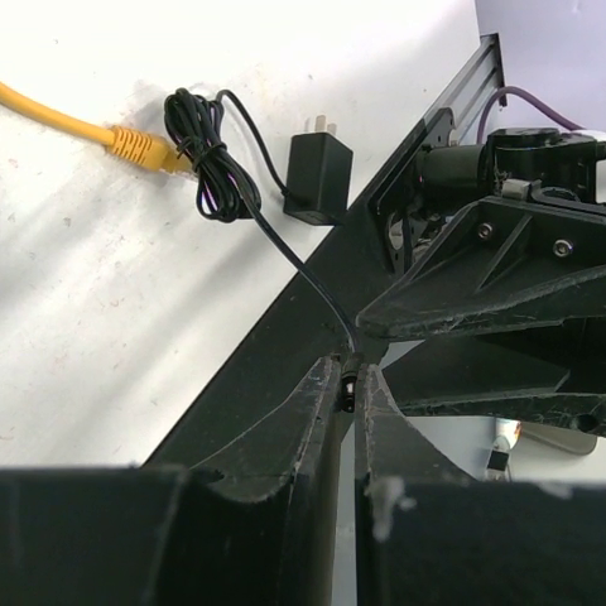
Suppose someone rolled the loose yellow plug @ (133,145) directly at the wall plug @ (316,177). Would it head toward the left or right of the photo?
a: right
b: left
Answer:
a: right
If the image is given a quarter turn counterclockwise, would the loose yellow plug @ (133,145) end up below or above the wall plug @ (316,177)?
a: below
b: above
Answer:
a: below
